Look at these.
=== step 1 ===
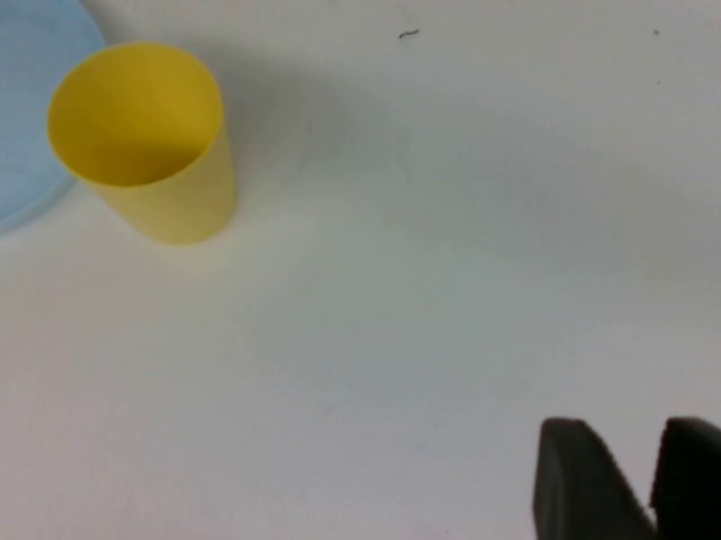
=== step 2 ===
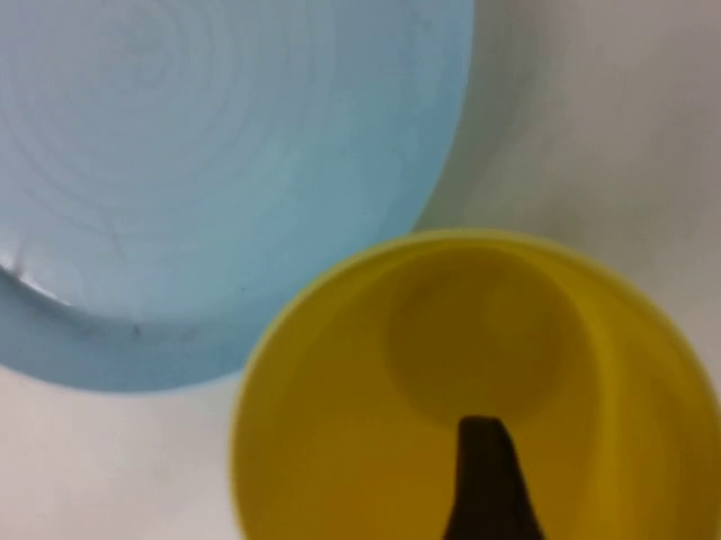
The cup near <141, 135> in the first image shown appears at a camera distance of 370 millimeters.
